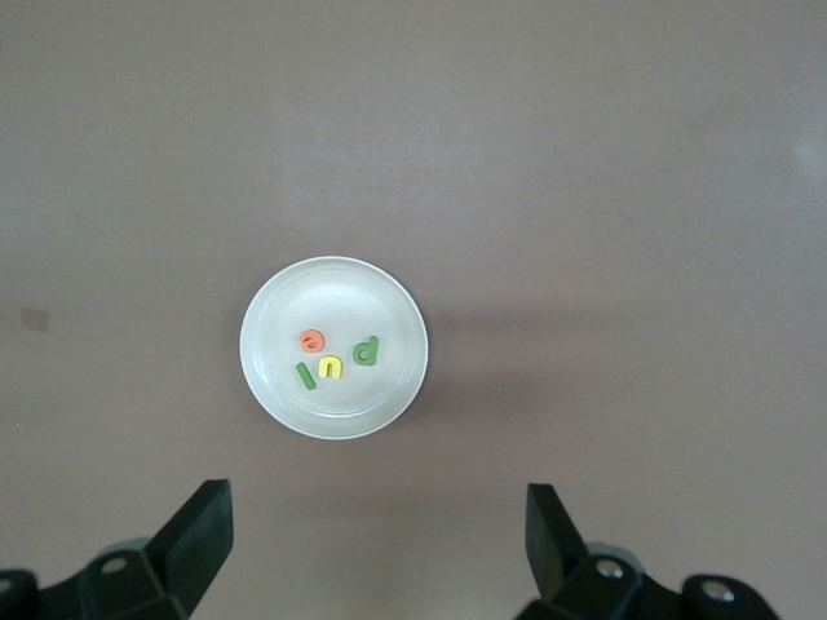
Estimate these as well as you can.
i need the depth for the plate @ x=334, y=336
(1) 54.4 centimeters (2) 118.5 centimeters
(1)
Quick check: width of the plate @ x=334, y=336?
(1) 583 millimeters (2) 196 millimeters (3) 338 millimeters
(2)
